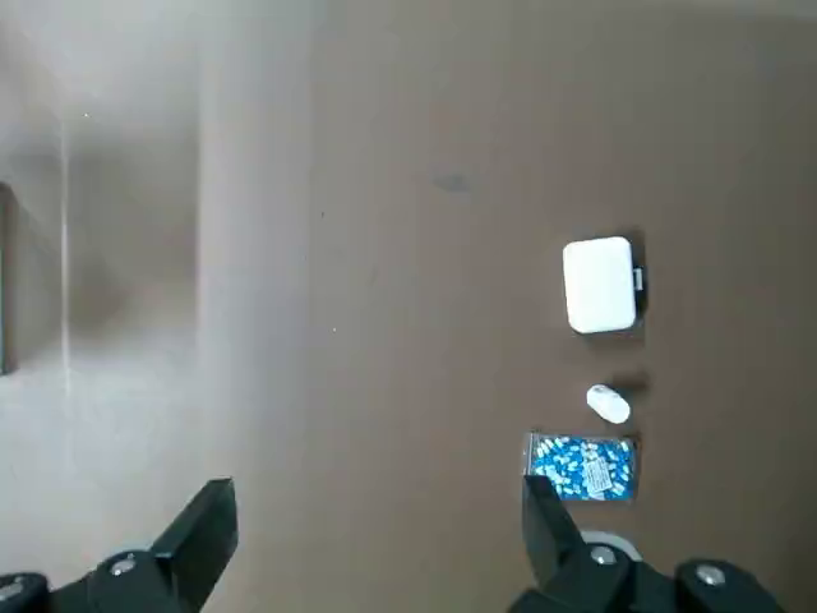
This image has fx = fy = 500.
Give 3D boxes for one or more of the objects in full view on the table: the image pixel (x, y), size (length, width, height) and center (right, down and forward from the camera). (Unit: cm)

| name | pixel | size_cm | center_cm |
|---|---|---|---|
| white plastic box | [601, 276] | [10.8, 7.9, 3.5] | [22.7, -2.6, 59.0] |
| small white oval object | [601, 399] | [3.4, 3.3, 5.7] | [23.9, 11.5, 59.4] |

